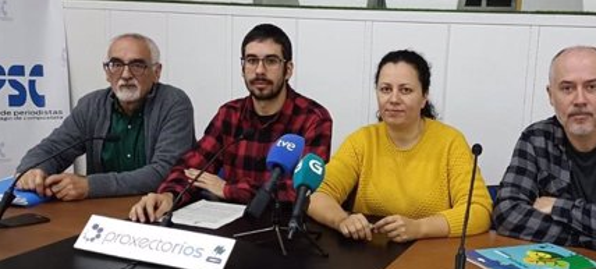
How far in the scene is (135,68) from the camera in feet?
8.43

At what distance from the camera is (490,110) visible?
297cm

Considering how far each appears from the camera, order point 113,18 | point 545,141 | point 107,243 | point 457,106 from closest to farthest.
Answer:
1. point 107,243
2. point 545,141
3. point 457,106
4. point 113,18

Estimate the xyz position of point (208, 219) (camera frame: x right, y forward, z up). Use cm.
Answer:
(-25, 195, -24)

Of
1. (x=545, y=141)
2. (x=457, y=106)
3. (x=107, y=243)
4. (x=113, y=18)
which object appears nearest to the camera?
(x=107, y=243)

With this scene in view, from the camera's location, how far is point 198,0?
356 centimetres

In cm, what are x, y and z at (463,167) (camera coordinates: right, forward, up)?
(51, 203, -10)

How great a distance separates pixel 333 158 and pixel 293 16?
4.27 feet

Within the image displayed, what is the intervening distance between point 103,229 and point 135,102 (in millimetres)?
1016

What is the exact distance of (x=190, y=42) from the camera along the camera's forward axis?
11.6 ft

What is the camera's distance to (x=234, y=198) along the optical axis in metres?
2.24

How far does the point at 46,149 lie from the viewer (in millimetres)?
2624

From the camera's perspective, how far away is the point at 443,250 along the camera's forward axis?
1699mm

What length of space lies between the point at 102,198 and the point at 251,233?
0.65 metres

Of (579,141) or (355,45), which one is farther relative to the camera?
(355,45)

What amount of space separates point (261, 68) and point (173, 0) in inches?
63.7

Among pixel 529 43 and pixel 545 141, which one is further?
pixel 529 43

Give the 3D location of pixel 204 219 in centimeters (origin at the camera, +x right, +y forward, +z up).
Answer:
(-26, 194, -24)

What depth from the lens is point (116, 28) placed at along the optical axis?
3724 millimetres

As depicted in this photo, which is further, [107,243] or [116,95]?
[116,95]

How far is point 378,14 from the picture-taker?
123 inches

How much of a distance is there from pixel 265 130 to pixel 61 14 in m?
1.96

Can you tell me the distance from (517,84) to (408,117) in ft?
3.46
